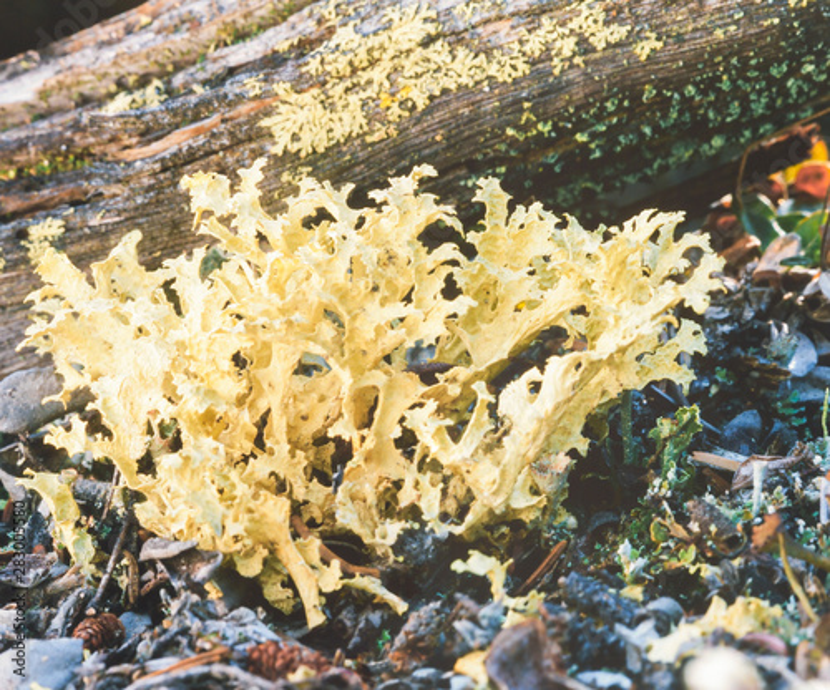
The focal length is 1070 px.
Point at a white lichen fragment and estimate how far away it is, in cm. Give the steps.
Location: (354, 375)
Edge pixels: (50, 435), (703, 310)
Apparent span = √((703 - 50)² + (435 - 310)²) = 665 px
Real span ≈ 7.2 cm
Depth = focal length · real span / apparent span = 1070 · 7.2 / 665 = 11.6 cm
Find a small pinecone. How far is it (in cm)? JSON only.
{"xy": [284, 660], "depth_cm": 10.0}
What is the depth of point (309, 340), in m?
0.11
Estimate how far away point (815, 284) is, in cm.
15.0
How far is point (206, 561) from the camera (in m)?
0.11
